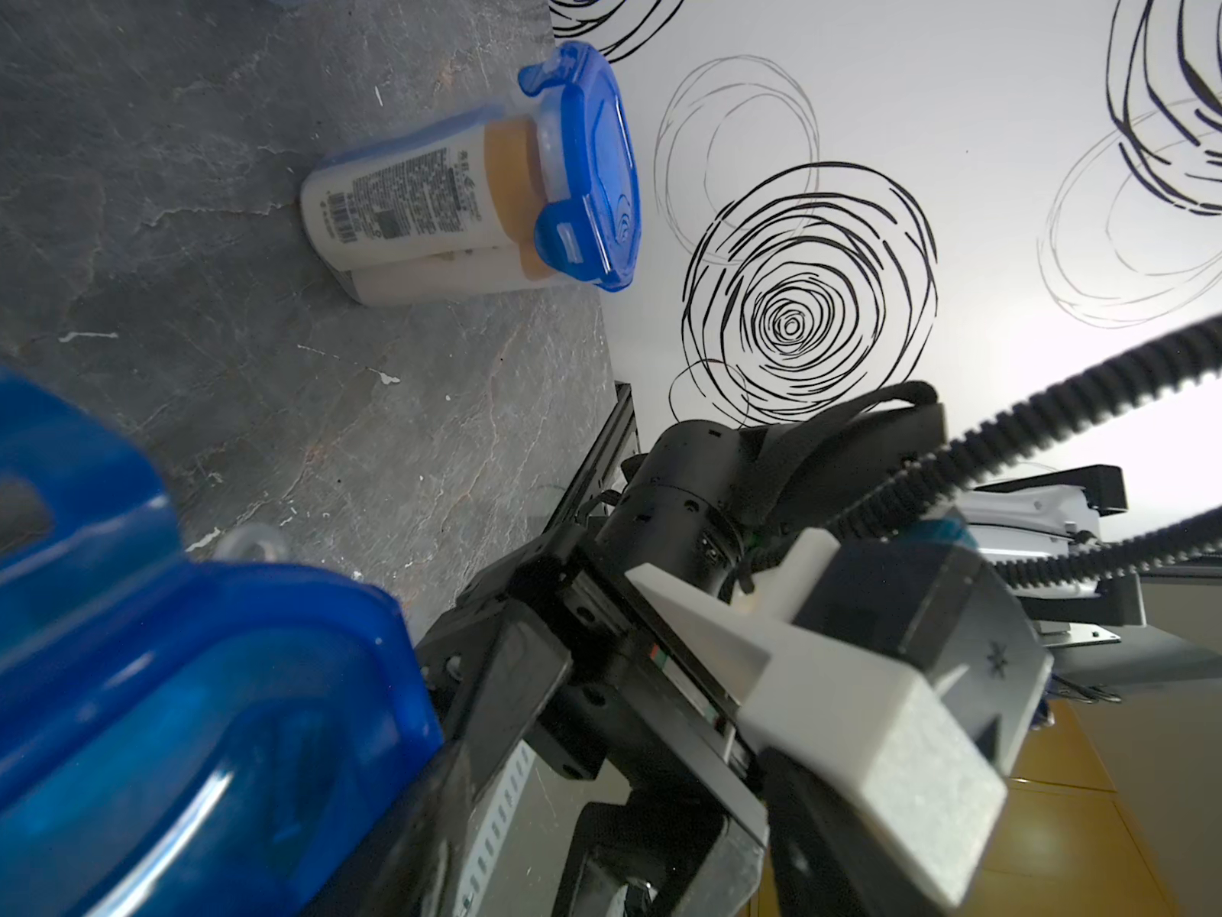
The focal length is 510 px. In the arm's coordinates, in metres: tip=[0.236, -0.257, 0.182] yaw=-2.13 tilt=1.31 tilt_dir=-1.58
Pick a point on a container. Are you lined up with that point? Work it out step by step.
Container: at (492, 202)
Where the gripper would land, going straight down: (26, 665)
Gap right in the picture ≈ 0.086 m
Gap up in the picture ≈ 0.159 m
Picture right, in the arm's axes = (cos(yaw), sin(yaw)) = (cos(-2.13), sin(-2.13)) = (-0.531, -0.848)
Picture up, in the arm's axes = (-sin(yaw), cos(yaw)) = (0.848, -0.531)
Move = gap right × picture right + gap up × picture up = 0.086 × (-0.531, -0.848) + 0.159 × (0.848, -0.531) = (0.089, -0.157) m
Goal = tip + move = (0.236, -0.257) + (0.089, -0.157) = (0.325, -0.414) m
Length of the move = √(0.089² + (-0.157)²) = 0.180 m
Lined up (within 0.02 m)? 0.180 ≥ 0.02, so no
